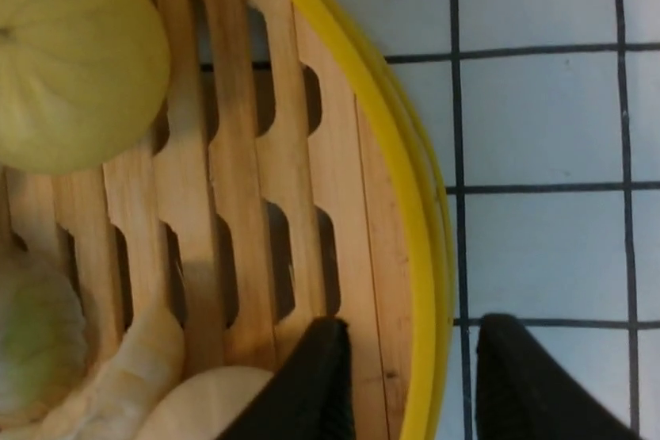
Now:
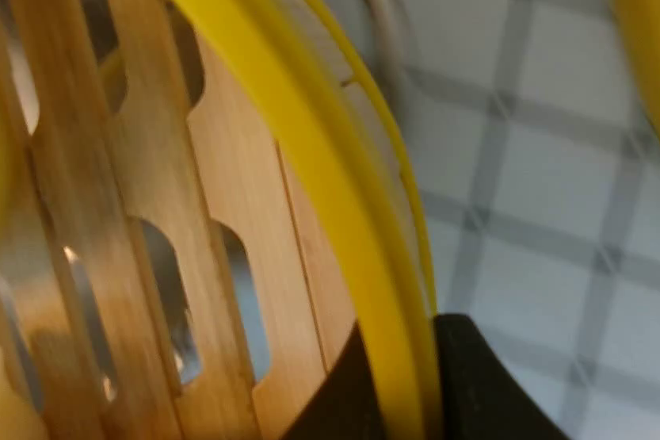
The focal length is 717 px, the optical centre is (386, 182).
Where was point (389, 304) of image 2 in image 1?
moved
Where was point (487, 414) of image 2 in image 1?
on the gripper
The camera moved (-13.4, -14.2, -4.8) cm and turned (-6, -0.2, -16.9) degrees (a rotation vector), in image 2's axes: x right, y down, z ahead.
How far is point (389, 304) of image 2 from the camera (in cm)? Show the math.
Same point in image 1: it moved, so can't triangulate
Depth ≈ 7.9 cm
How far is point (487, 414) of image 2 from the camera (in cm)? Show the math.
Same point in image 1: it moves with the camera, so can't triangulate
Depth ≈ 8.4 cm
